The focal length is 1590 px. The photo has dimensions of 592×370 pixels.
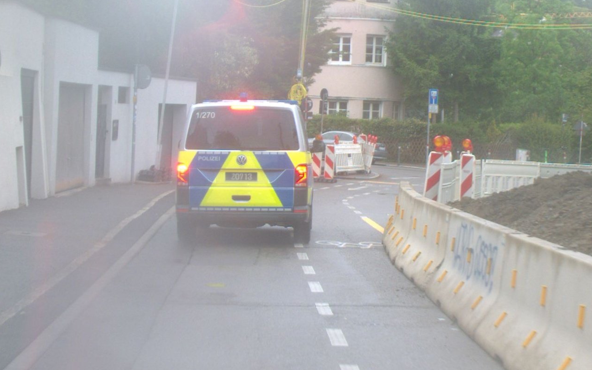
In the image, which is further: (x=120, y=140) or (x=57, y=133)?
(x=120, y=140)

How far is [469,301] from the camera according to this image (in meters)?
13.3

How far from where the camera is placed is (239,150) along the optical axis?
820 inches

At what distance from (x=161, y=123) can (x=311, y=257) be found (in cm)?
2262

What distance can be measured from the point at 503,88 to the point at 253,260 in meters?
58.6

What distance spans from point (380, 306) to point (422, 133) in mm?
60236

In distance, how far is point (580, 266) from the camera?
9.54 meters

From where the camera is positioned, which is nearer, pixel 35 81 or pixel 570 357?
pixel 570 357

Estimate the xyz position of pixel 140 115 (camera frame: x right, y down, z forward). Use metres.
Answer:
(-3.79, -1.68, 38.79)

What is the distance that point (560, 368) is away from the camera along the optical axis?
9.24 m

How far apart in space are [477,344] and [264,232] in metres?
9.45

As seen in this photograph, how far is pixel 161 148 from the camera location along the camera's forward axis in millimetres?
41242

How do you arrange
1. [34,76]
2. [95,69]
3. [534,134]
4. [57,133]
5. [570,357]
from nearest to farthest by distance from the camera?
[570,357]
[34,76]
[57,133]
[95,69]
[534,134]

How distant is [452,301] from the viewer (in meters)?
14.4

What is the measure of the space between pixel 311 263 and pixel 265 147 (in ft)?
8.93

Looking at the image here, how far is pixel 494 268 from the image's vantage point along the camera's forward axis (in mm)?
12884

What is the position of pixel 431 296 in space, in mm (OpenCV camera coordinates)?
(1262, 1030, 14920)

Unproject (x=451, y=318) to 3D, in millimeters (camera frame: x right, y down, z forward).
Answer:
(1305, 1105, 13398)

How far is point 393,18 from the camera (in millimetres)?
76313

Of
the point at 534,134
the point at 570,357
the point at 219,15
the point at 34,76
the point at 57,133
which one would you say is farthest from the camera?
the point at 534,134

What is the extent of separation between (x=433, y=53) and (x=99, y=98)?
4094 centimetres

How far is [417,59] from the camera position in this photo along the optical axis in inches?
2974

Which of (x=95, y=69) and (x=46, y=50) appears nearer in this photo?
(x=46, y=50)
